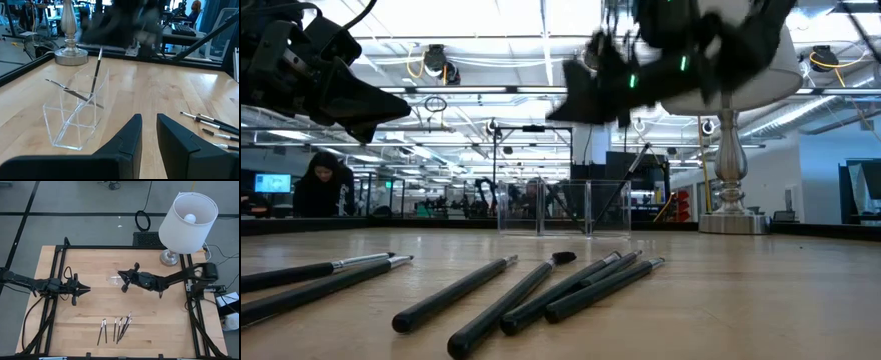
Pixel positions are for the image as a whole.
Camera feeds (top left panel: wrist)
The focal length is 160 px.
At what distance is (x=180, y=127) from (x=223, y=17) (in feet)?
7.28

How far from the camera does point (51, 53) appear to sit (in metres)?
0.66

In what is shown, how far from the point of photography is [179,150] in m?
0.07

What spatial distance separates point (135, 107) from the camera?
1.282 feet

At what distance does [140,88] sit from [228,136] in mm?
256

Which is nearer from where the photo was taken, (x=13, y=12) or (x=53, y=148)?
(x=53, y=148)

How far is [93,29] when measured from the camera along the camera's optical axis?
0.890 ft

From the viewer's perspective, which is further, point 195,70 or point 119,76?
point 195,70

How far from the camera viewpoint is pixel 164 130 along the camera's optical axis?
84 mm

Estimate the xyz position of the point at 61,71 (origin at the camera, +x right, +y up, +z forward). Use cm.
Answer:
(-19.2, 6.1, 55.9)

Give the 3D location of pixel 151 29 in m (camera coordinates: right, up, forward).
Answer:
(0.052, 0.096, 0.257)

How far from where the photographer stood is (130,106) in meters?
0.39

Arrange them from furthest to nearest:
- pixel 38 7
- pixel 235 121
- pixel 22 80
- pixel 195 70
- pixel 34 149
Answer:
1. pixel 38 7
2. pixel 195 70
3. pixel 22 80
4. pixel 235 121
5. pixel 34 149

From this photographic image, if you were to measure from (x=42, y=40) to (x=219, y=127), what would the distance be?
3.50 metres

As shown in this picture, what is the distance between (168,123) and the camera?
85 millimetres

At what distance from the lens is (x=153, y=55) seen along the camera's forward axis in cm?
70.7

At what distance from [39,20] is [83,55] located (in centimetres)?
393.2

